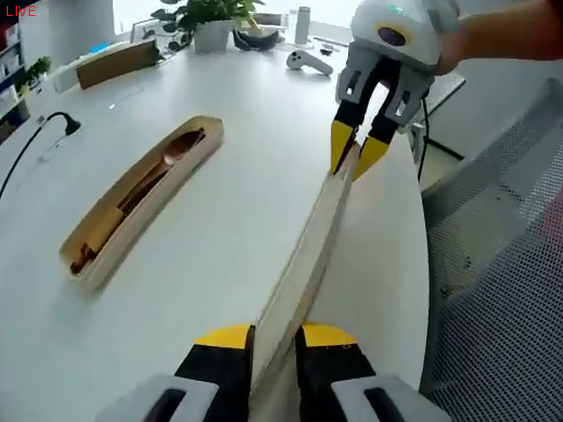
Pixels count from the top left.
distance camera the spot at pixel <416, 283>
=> 17.0 cm.
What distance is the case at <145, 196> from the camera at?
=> 17.5 cm.
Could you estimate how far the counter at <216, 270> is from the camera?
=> 16.6 cm.
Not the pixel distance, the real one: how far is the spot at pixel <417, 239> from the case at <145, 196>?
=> 26.0 cm.
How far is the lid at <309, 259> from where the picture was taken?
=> 15.3 cm.
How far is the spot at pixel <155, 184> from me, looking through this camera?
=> 19.7 cm.
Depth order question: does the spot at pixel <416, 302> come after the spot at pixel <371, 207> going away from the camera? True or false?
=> False.
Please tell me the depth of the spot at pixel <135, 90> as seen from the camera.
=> 41.2 cm.
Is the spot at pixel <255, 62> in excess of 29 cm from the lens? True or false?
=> True.
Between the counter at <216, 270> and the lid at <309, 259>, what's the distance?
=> 7.1 cm.
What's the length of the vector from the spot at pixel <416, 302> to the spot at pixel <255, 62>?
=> 69.0 cm.
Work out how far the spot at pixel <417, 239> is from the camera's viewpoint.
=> 20.3 cm.
